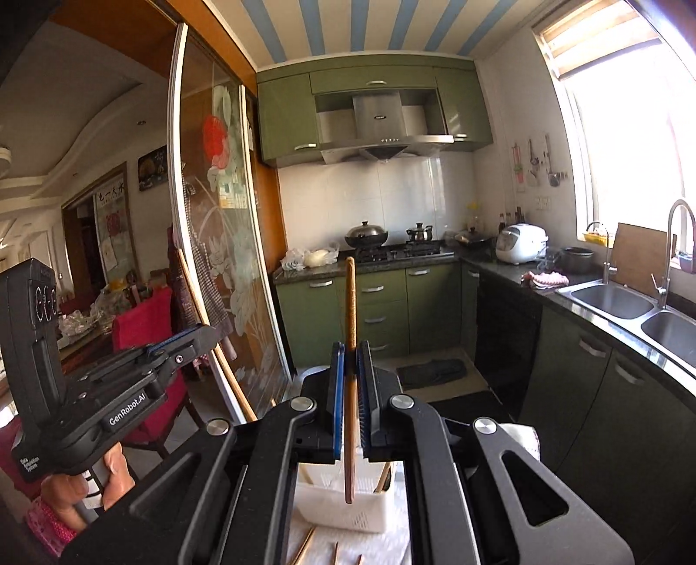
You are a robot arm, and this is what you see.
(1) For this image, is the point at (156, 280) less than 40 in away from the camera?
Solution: No
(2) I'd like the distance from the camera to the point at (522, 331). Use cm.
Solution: About 101.4 cm
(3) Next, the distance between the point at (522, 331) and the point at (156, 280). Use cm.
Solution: About 303.3 cm
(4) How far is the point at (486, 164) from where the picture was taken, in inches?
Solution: About 72.2 in
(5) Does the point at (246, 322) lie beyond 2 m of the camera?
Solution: No
